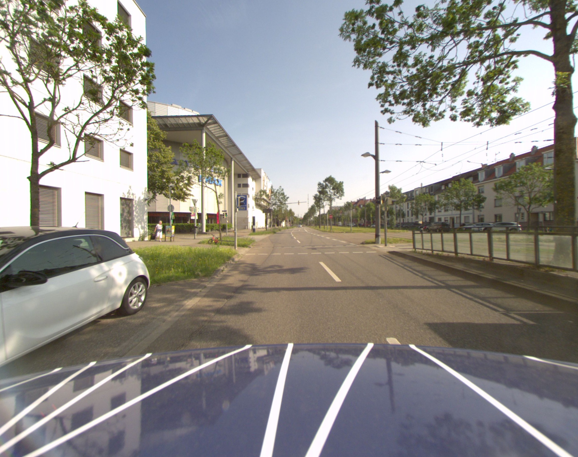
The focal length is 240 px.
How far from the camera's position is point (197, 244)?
17.3m

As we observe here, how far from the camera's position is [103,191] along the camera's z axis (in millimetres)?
15182

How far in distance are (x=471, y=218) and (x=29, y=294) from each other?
65.1m

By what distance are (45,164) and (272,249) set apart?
12.6m

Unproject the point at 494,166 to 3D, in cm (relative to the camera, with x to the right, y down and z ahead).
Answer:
(4345, -1305, 4929)

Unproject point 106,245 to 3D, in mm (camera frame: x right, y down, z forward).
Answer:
(-2848, 261, 3723)

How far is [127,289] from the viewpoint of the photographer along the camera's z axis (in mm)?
3829

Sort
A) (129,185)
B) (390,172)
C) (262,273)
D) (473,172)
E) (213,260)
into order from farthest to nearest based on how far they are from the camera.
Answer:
(473,172) > (129,185) > (390,172) > (213,260) > (262,273)

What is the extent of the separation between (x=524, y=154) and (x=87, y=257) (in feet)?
209

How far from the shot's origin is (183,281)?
21.6ft

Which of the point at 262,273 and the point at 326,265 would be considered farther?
the point at 326,265

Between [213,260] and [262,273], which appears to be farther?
[213,260]

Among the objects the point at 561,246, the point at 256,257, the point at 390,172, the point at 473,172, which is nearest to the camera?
the point at 561,246

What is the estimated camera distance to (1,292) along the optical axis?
2368mm

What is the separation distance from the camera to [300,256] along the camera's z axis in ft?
39.3

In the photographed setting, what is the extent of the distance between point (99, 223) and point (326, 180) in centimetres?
3405

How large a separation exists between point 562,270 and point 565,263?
275 millimetres

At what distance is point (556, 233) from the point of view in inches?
184

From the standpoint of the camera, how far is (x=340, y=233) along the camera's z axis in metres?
32.9

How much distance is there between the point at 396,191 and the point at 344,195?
30.2 ft

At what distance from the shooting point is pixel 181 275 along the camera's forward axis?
719cm

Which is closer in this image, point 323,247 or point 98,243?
point 98,243

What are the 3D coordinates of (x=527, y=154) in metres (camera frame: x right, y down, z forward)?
(43.64, -13.41, 42.60)
